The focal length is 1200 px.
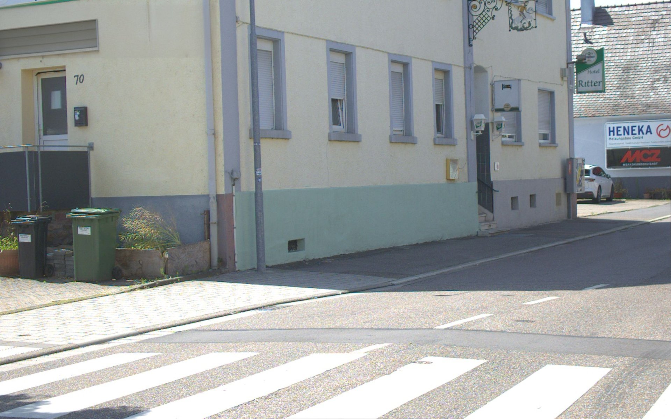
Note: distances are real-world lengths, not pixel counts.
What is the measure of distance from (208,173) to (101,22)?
3.20m

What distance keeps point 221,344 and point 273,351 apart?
3.65 ft

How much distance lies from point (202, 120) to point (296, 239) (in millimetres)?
2793

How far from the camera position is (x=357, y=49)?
22.4 meters

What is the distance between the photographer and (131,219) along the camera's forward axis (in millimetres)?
17852

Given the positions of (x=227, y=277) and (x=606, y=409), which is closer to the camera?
(x=606, y=409)

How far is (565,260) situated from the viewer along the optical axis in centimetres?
2097

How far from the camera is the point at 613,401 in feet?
26.1

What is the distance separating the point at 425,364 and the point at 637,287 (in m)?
6.83

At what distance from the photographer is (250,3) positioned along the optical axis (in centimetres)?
1911

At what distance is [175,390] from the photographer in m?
8.78

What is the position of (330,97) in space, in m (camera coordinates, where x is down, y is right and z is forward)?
(-1.91, -0.05, 21.50)

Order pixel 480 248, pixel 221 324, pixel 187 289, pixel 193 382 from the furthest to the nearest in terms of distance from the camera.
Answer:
pixel 480 248 → pixel 187 289 → pixel 221 324 → pixel 193 382

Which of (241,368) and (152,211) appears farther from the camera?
(152,211)

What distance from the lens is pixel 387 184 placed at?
927 inches

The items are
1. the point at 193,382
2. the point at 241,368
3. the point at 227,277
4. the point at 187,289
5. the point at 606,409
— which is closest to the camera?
the point at 606,409

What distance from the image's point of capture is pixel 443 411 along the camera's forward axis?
7578mm

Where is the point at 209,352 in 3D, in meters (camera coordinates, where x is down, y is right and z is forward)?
(1.32, -1.11, 10.76)

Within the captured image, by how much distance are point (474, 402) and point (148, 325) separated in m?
5.94

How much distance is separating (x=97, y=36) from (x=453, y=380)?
12.5 metres

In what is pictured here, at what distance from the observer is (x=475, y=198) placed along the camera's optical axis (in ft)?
90.6

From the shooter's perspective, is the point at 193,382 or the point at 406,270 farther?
the point at 406,270

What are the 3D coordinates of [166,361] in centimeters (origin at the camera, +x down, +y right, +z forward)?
(134, -144, 1032)
